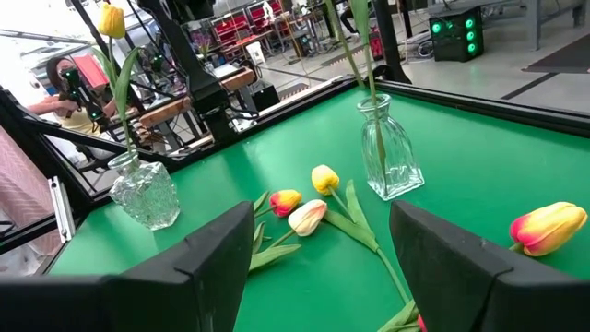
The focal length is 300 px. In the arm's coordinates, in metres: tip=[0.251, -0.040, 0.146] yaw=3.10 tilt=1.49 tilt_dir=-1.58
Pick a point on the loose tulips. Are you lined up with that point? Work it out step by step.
Loose tulips: at (307, 214)
Where the gripper would land, going straight down: below the picture
Gap right in the picture ~ -0.045 m
Gap up in the picture ~ 0.189 m
Picture right, in the arm's axes = (cos(yaw), sin(yaw)) = (cos(3.10), sin(3.10)) = (-0.999, 0.042)
Picture up, in the arm's axes = (-sin(yaw), cos(yaw)) = (-0.042, -0.999)
Move = gap right * picture right + gap up * picture up = -0.045 * (-0.999, 0.042) + 0.189 * (-0.042, -0.999) = (0.037, -0.191) m
New position = tip + move = (0.251, -0.040) + (0.037, -0.191) = (0.288, -0.231) m
Length of the move = sqrt(0.037**2 + (-0.191)**2) = 0.195 m
Lined up (within 0.02 m)? 0.195 >= 0.02, so no
